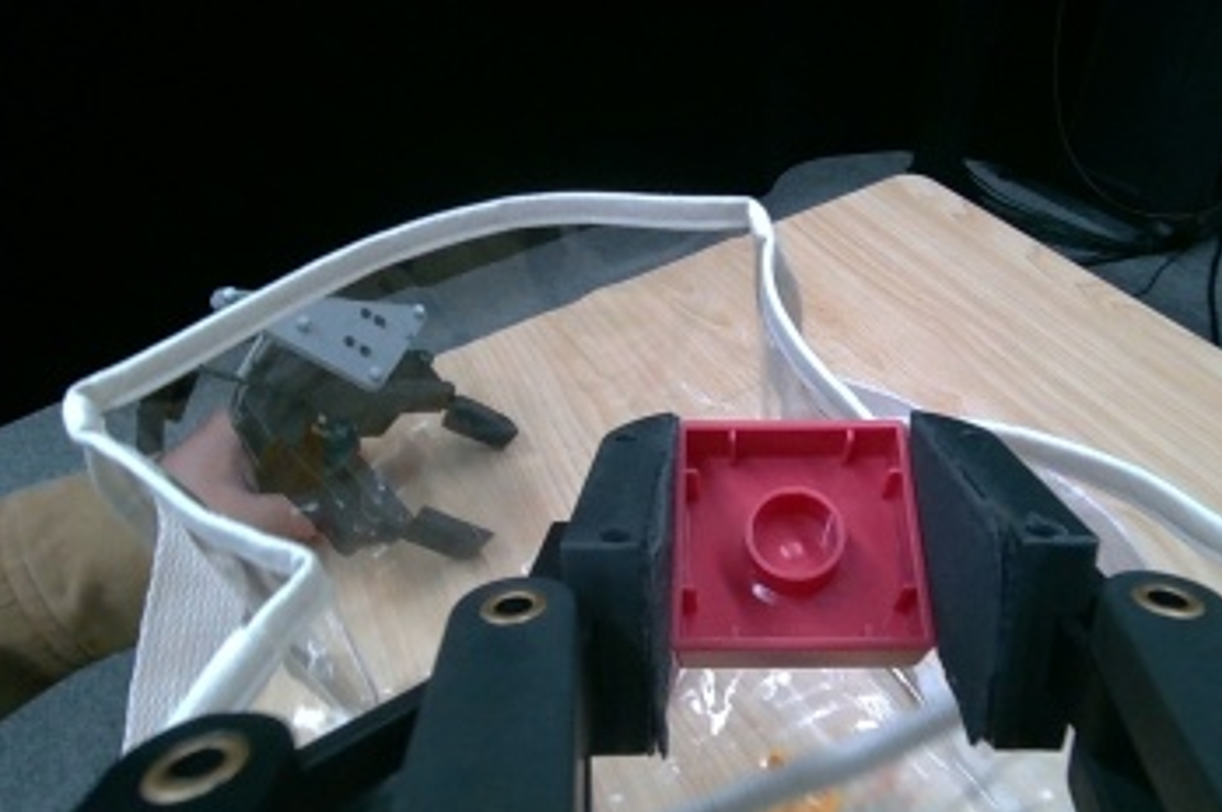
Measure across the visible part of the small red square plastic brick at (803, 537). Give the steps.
Physical size ≈ 3.4 cm
Endpoints: (803, 421), (803, 663)
Size in pixels = 663 - 421 = 242 px
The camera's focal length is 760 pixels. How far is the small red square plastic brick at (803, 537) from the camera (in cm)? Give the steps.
Distance from the camera = focal length * physical size / size in pixels = 760 * 3.4 / 242 = 10.7 cm
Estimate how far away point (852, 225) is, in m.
0.60
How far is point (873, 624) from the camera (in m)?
0.09
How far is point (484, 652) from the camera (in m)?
0.06
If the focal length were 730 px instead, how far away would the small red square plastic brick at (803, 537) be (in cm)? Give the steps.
Distance from the camera = focal length * physical size / size in pixels = 730 * 3.4 / 242 = 10.3 cm
